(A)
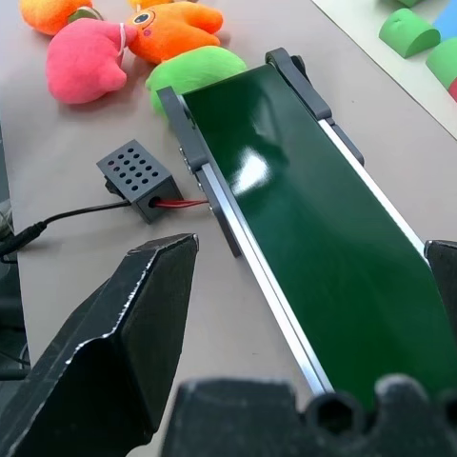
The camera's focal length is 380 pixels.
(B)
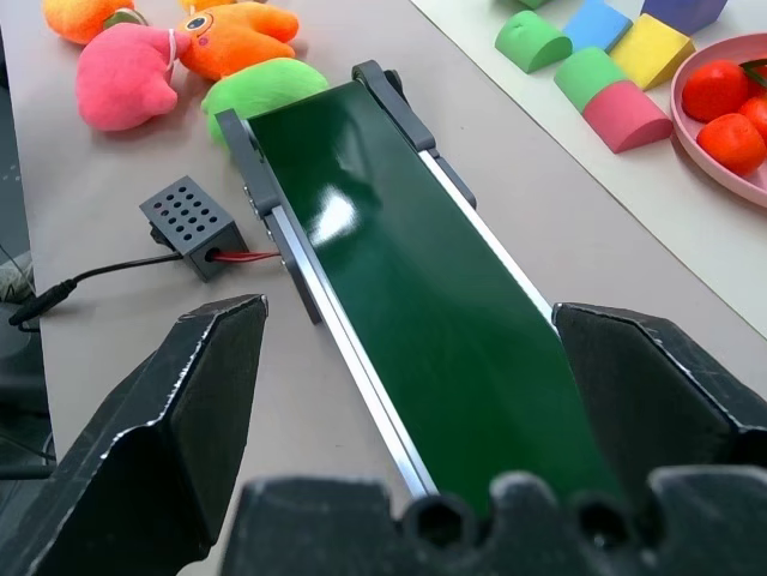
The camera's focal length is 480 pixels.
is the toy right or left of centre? left
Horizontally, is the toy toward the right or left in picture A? left
